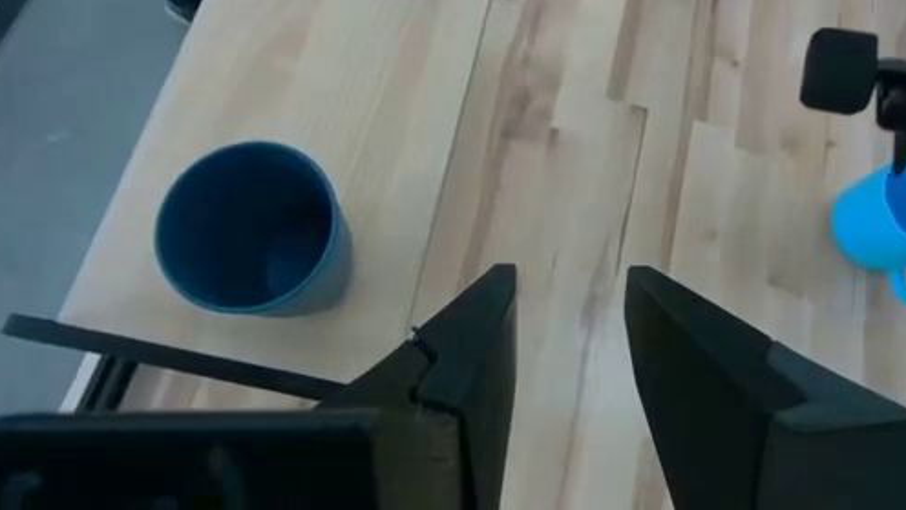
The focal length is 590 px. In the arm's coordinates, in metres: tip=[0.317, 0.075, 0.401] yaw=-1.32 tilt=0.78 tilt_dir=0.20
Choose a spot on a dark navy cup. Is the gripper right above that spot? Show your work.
Dark navy cup: pixel (252, 244)
Spot straight below the gripper: (508, 416)
Gap right in the picture ≈ -0.150 m
Gap up in the picture ≈ 0.080 m
Picture right, in the arm's axes = (cos(yaw), sin(yaw)) = (cos(-1.32), sin(-1.32)) = (0.248, -0.969)
Picture up, in the arm's axes = (-sin(yaw), cos(yaw)) = (0.969, 0.248)
Move = gap right × picture right + gap up × picture up = -0.150 × (0.248, -0.969) + 0.080 × (0.969, 0.248) = (0.040, 0.165) m
Goal = tip + move = (0.317, 0.075) + (0.040, 0.165) = (0.357, 0.240) m
Distance to move = √(0.040² + 0.165²) = 0.170 m
Lined up (within 0.02 m)? 0.170 ≥ 0.02, so no
